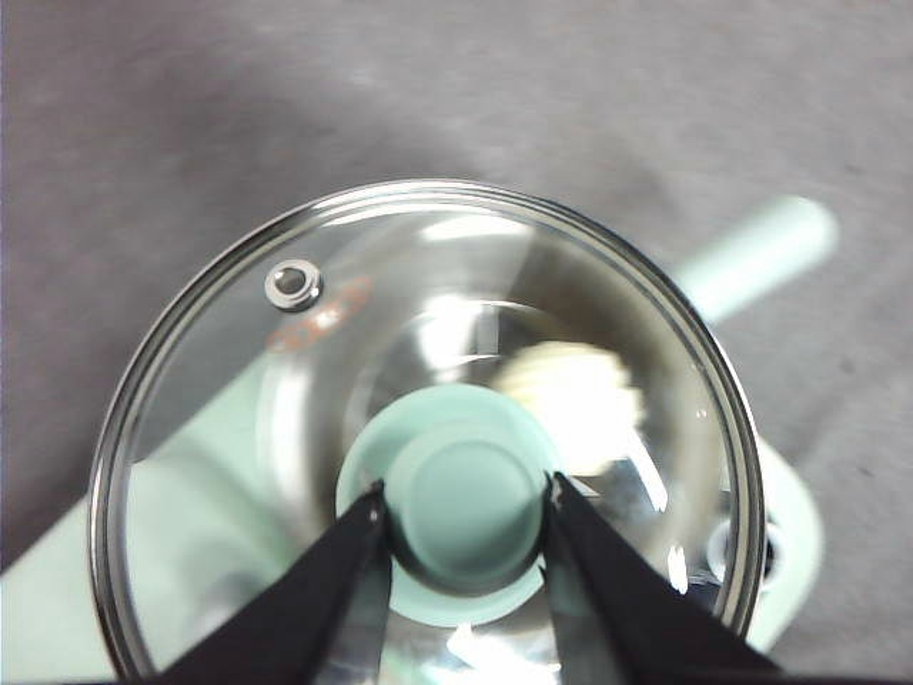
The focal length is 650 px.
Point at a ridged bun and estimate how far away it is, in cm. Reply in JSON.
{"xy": [571, 383], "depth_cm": 17.0}
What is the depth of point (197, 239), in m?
0.356
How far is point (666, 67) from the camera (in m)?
0.407
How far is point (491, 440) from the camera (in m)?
0.112
